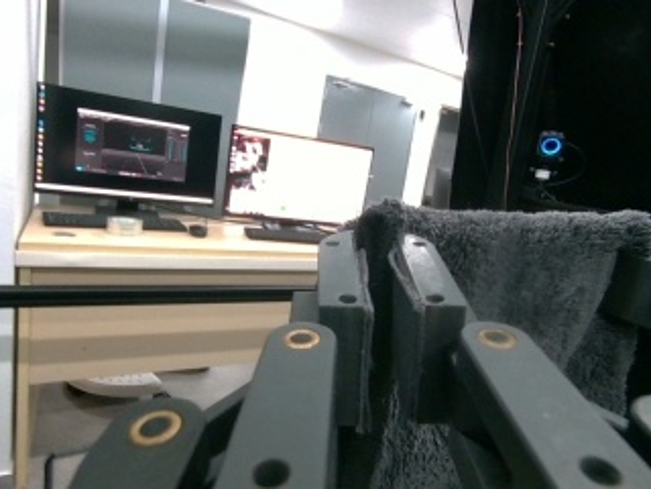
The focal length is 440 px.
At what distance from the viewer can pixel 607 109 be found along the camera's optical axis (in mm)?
1296

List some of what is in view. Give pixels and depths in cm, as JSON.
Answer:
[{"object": "towel", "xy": [529, 276], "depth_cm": 14.1}]

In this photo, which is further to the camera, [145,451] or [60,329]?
[60,329]

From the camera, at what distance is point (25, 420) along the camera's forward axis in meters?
1.221

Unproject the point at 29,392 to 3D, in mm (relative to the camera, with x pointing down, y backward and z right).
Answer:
(413, -1224, -828)

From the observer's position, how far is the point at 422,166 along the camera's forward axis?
5.379 metres

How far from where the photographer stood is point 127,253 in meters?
1.228

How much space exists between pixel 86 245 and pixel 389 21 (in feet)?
11.967

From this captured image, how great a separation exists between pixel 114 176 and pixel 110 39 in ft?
1.783

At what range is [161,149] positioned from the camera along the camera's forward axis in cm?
160.0

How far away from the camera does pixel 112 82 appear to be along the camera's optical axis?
1.682 meters

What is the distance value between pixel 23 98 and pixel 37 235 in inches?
14.41

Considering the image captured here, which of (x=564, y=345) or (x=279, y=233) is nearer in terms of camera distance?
(x=564, y=345)

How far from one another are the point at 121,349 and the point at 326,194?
0.978m

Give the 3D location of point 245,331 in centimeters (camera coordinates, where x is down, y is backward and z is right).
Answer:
(29.7, -151.2, -27.5)

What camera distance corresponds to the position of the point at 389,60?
15.408 ft

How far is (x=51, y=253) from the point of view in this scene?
1.137m

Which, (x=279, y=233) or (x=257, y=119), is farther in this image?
(x=257, y=119)
